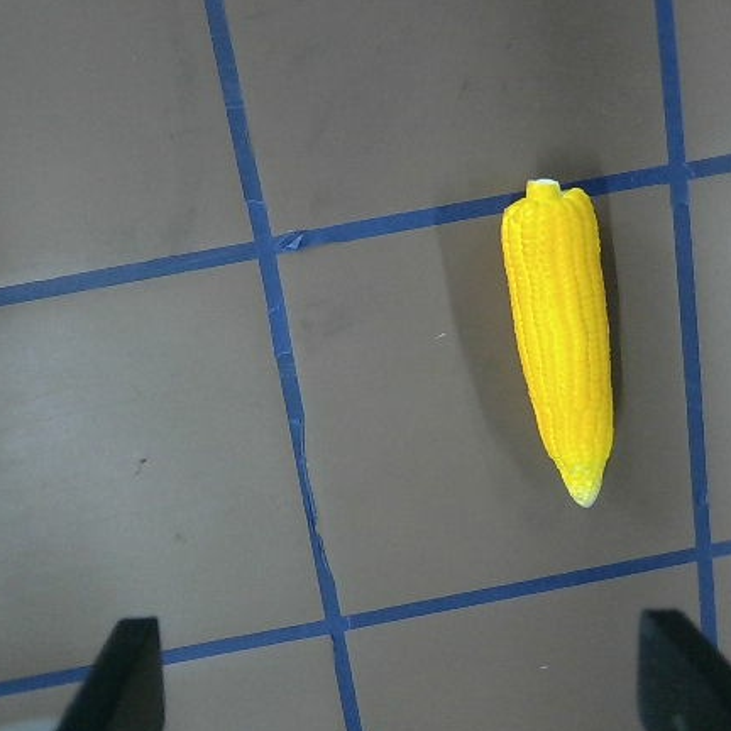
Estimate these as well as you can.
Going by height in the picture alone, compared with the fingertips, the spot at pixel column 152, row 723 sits lower.
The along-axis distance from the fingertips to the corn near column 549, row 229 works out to 25.7 centimeters.
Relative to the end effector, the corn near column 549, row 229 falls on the right.
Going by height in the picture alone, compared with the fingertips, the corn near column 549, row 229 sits higher.
